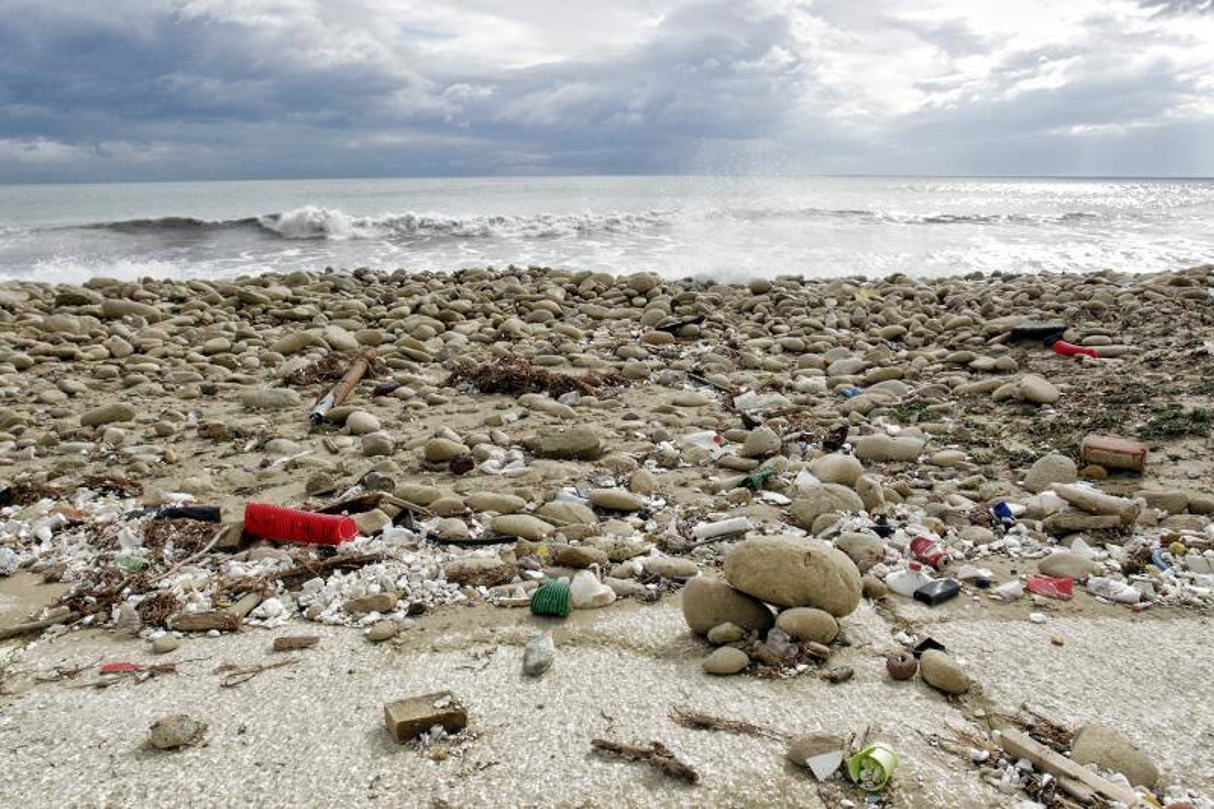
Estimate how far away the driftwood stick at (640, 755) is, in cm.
224.0
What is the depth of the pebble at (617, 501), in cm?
421.1
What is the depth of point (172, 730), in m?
2.33
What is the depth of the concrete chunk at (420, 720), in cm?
235.2
